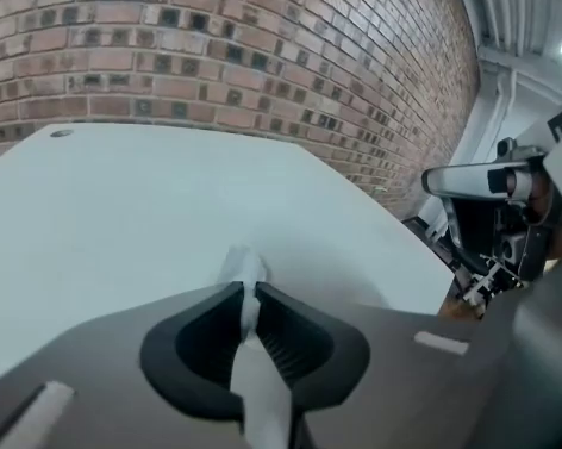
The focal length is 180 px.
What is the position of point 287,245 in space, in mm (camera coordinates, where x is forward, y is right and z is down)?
(215, 8, 25)

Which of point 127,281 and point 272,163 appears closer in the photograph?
point 127,281

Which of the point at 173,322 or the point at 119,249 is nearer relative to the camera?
the point at 173,322

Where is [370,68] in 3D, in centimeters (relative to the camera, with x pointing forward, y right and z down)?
(56.7, 41.4, -62.9)

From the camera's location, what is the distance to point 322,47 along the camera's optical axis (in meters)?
0.427

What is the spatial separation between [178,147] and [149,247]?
26.0 centimetres

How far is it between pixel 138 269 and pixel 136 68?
484mm

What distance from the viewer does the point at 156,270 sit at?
13.1cm

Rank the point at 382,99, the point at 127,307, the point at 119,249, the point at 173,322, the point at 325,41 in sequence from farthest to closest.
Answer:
the point at 382,99, the point at 325,41, the point at 119,249, the point at 127,307, the point at 173,322

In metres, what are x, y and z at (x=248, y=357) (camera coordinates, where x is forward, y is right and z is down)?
(0.115, -0.019, 0.096)

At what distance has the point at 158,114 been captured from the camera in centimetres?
35.2

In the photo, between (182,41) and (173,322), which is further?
(182,41)

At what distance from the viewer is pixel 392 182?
4.403 feet

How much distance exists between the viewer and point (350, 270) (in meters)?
0.218

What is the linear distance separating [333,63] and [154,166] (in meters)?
0.674

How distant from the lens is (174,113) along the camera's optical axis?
0.372m

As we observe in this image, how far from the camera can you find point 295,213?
0.271 meters

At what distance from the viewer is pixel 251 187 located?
0.936 ft

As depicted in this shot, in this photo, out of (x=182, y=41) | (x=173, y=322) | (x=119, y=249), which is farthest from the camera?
(x=182, y=41)

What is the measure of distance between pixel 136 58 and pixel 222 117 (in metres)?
0.286

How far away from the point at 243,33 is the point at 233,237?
528mm

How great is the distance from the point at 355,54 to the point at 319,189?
61.6 cm

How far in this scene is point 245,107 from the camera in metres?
0.463
